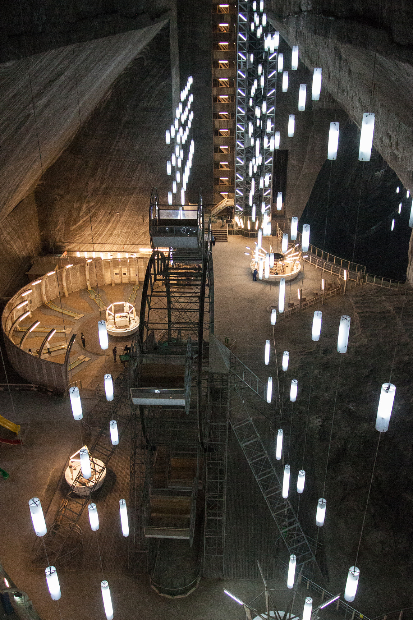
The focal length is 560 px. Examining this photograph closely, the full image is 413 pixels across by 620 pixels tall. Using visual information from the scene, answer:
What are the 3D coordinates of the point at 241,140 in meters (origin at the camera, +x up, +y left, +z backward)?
(7.24, -1.50, -23.96)

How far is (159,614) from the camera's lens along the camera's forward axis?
10.5 meters

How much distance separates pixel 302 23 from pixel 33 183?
9.90 m

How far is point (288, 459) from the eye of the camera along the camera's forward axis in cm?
1348

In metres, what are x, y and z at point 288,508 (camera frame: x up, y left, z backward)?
(-4.15, -1.71, -11.69)

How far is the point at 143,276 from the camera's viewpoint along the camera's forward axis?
23179mm

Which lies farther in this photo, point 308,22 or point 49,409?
point 49,409

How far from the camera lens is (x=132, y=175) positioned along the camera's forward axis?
863 inches

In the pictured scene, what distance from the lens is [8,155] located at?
10966 millimetres

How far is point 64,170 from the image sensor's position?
2154 centimetres

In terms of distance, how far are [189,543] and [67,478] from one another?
3209 millimetres

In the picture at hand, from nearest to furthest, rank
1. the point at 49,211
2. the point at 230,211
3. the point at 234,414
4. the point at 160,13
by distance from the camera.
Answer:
the point at 234,414 → the point at 160,13 → the point at 49,211 → the point at 230,211

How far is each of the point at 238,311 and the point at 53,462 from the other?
7.76 meters

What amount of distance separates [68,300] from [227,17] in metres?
14.2

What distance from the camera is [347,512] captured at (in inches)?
502

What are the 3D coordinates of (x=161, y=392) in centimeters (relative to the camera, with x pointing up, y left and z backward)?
(-150, 82, -1018)

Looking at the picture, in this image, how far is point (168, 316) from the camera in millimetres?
14100

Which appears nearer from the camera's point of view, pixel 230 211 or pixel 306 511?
pixel 306 511

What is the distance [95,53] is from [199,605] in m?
10.8

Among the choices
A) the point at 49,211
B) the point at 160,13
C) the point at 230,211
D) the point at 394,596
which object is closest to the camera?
the point at 394,596

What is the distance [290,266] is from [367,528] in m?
10.1

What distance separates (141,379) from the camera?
11842 mm

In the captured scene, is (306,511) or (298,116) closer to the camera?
(306,511)
